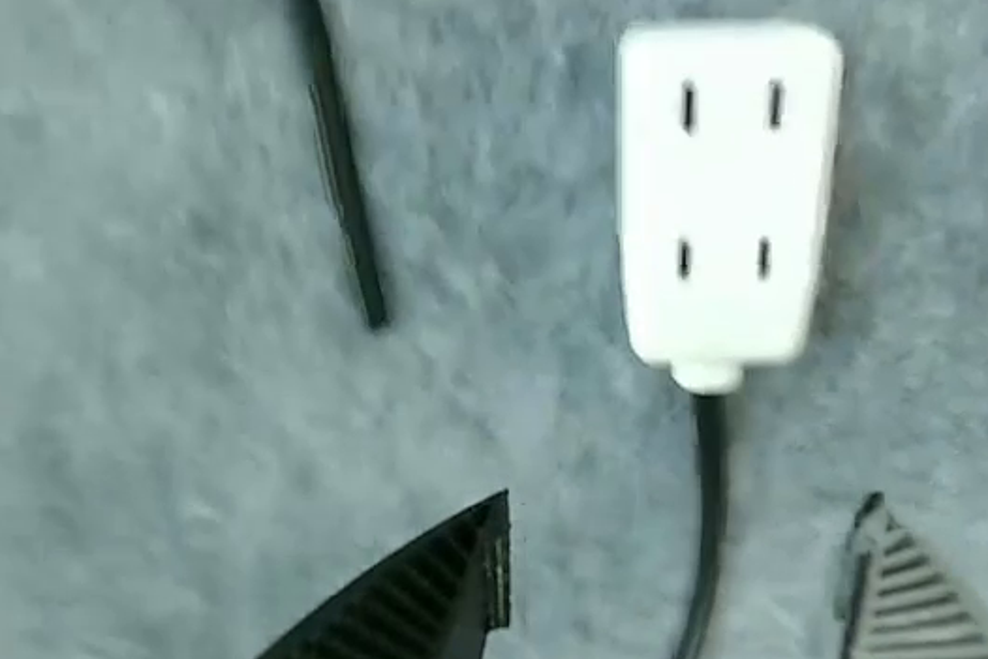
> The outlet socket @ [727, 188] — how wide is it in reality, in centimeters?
Approx. 3.0cm
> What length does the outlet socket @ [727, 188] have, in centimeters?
Approx. 5.7cm
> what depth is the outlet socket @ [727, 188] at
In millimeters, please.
Approx. 122mm
